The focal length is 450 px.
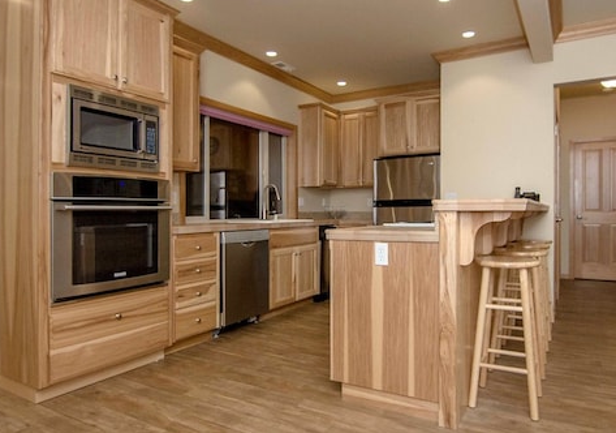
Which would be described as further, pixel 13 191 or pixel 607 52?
pixel 607 52

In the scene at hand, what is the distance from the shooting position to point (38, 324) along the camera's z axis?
2.40 m

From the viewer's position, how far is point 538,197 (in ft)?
13.4

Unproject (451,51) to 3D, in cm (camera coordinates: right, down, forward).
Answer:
(146, -168, 445)

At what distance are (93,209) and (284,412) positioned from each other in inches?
58.9

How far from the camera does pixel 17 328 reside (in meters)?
2.51

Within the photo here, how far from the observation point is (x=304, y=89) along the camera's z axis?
5657 mm

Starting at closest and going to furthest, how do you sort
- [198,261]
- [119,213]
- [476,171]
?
1. [119,213]
2. [198,261]
3. [476,171]

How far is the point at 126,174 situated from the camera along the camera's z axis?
280 centimetres

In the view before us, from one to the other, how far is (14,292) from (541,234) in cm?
411

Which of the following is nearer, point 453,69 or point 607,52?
point 607,52

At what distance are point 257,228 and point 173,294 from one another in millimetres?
992

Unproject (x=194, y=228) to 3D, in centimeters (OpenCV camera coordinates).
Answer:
(-82, 8, 333)

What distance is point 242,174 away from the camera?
16.4 feet

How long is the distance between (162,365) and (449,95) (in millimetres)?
3619

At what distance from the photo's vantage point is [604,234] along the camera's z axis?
241 inches

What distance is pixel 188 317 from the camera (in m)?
3.28

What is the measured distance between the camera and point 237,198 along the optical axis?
4880 mm

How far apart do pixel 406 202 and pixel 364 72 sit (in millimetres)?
1610

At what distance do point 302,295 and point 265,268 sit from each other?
72 centimetres

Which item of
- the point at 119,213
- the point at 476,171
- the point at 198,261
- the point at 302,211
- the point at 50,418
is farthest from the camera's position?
the point at 302,211

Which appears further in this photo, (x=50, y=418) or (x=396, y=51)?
(x=396, y=51)

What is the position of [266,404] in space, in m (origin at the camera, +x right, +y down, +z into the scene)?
(-0.21, 0.95, 2.37)
